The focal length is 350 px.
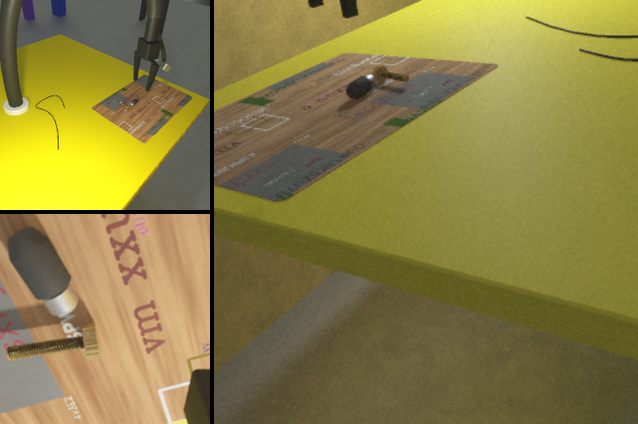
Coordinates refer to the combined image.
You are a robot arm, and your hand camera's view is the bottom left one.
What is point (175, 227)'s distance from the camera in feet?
0.540

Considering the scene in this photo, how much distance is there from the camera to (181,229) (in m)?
0.166

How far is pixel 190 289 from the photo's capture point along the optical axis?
18.4cm

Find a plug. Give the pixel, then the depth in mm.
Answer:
[42, 270], 151 mm

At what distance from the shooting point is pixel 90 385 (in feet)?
0.717

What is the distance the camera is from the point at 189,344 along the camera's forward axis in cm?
20.4

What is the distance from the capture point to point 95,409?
231 millimetres

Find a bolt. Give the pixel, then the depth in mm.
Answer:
(60,346), 185 mm

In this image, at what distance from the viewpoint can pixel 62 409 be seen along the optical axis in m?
0.229

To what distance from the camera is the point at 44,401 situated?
0.735ft
